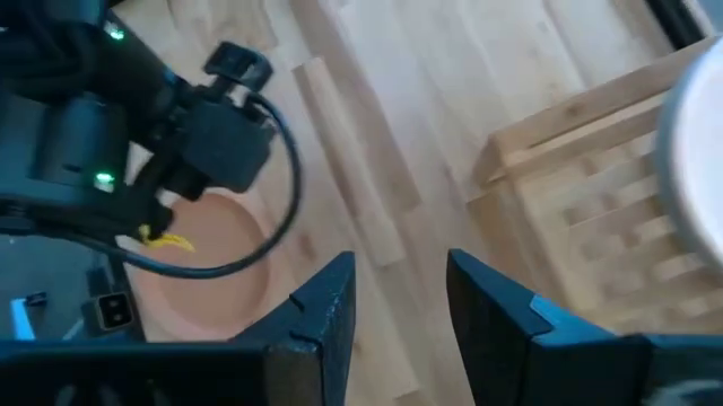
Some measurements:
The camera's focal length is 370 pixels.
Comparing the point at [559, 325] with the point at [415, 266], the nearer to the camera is the point at [559, 325].
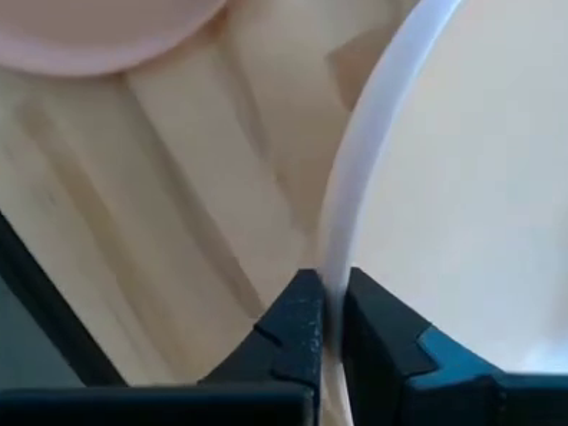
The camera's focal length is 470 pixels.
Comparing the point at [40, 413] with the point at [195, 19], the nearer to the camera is the point at [40, 413].
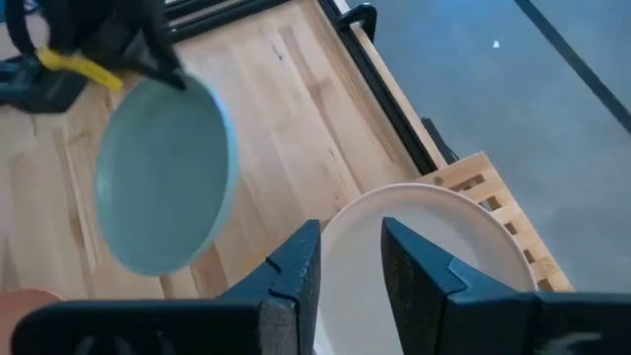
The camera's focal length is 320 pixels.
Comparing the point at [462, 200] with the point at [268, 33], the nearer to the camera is the point at [462, 200].
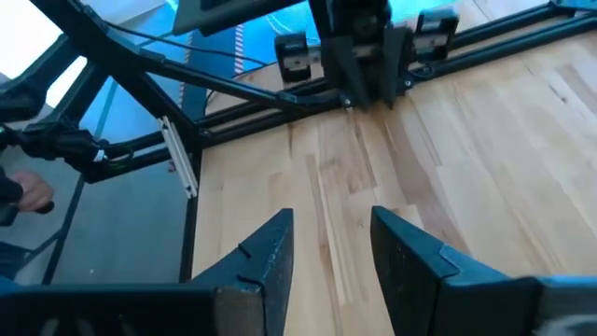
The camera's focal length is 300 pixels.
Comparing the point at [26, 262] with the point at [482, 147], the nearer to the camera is the point at [482, 147].
